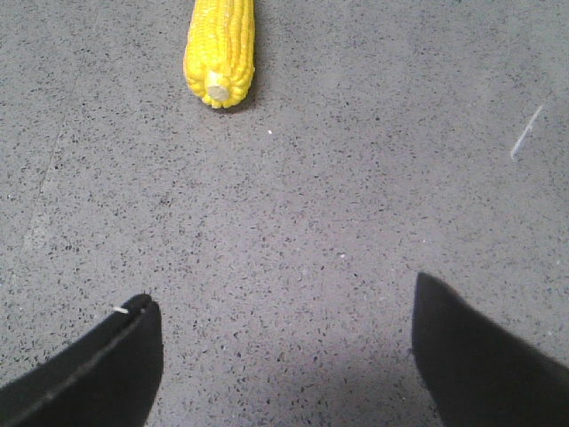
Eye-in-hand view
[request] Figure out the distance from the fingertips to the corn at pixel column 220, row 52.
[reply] about 0.239 metres
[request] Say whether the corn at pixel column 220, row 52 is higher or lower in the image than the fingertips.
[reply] higher
